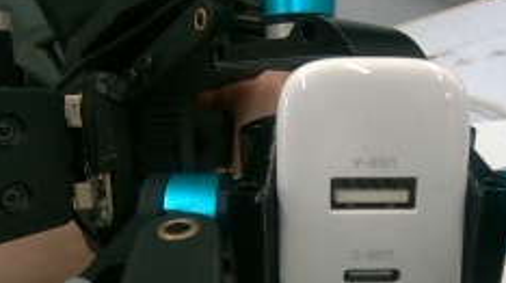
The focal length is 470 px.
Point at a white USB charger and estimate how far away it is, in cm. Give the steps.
Location: (373, 124)
Opposite edges: (280, 213), (463, 213)
Size in pixels = 463 - 280 = 183 px
Real size ~ 3.4 cm
Depth = focal length * real size / size in pixels = 470 * 3.4 / 183 = 8.7 cm
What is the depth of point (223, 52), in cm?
11.3
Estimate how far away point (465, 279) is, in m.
0.092
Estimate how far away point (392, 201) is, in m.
0.086
